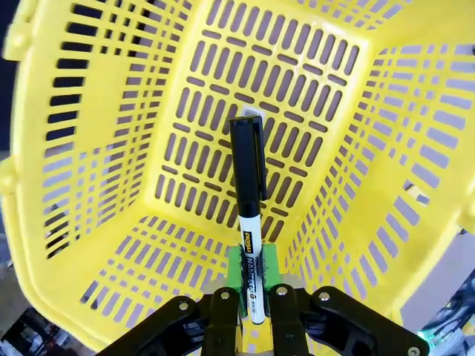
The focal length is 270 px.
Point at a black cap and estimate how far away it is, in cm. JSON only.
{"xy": [245, 129], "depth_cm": 11.6}
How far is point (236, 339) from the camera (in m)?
0.078
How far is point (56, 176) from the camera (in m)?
0.165
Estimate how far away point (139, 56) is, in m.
0.200
